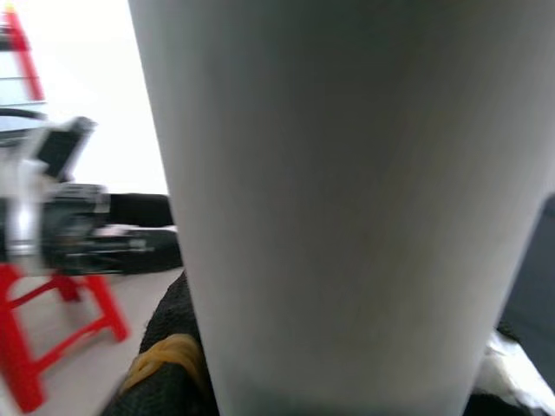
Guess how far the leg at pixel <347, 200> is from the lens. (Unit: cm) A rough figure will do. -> Close to 5 centimeters.
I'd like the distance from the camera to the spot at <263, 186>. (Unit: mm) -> 49 millimeters from the camera.
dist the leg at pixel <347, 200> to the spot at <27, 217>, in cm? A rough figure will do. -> ~22 centimeters
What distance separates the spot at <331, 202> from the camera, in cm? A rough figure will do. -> The spot at <331, 202> sits about 5 centimeters away.
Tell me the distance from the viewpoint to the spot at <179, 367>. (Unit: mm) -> Looks like 63 millimeters.
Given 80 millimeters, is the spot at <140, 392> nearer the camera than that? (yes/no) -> Yes.
